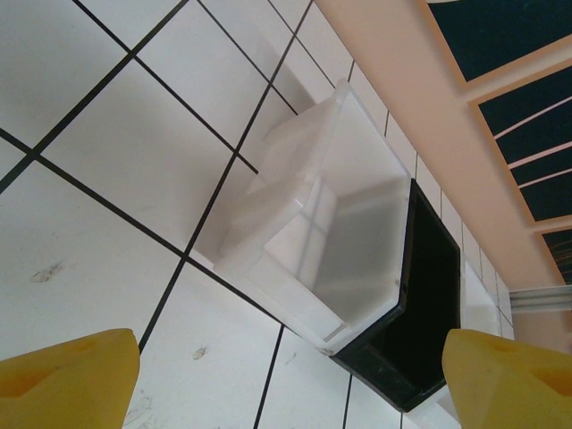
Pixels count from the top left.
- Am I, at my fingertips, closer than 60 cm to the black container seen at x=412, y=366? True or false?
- True
